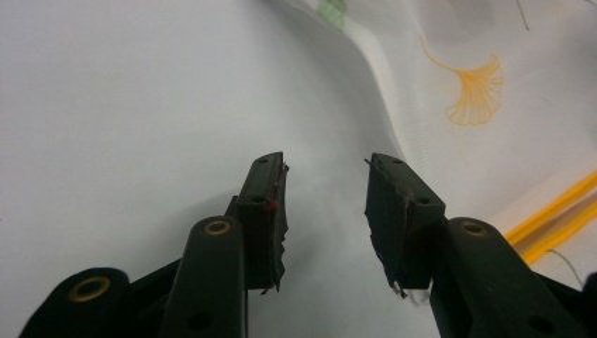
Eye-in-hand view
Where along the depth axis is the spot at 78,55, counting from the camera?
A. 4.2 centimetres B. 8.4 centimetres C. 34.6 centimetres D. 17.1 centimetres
D

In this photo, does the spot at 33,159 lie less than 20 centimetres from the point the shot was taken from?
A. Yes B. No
A

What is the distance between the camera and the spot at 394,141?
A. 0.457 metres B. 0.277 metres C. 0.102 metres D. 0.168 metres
D

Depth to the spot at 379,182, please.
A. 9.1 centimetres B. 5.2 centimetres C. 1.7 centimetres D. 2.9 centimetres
A

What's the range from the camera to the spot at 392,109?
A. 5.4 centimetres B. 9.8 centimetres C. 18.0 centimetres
C

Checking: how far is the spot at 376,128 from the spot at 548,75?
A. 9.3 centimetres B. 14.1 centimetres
B

